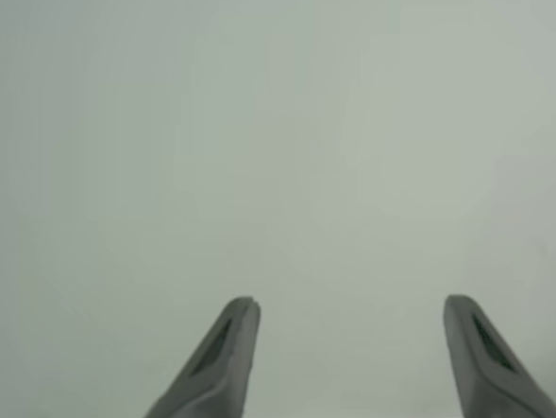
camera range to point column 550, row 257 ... 73 cm
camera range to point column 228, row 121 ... 64 cm
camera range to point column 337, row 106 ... 64 cm
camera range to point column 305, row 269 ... 70 cm
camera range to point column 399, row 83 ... 64 cm
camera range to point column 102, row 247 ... 67 cm
